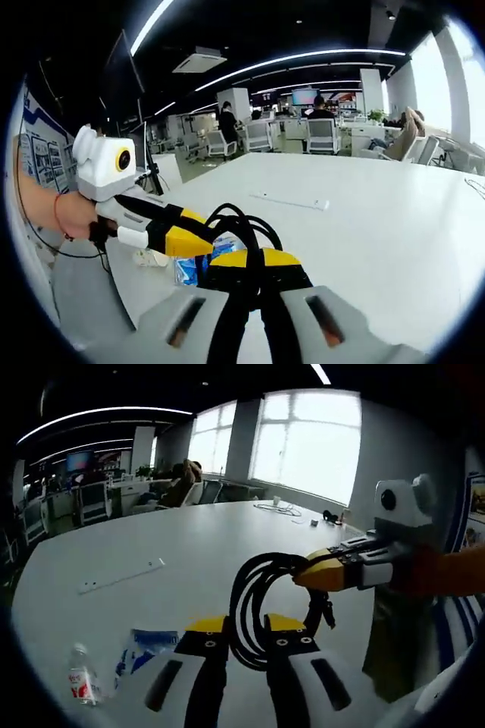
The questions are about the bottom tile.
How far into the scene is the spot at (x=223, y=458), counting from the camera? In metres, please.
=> 3.072 m
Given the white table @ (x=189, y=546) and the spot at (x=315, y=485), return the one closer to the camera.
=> the white table @ (x=189, y=546)
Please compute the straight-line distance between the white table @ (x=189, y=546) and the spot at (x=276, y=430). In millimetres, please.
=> 2576 mm
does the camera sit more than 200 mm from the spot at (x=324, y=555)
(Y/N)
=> N
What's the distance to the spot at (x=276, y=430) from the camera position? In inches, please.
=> 84.2 in
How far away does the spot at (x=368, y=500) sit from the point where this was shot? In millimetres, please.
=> 1501 mm
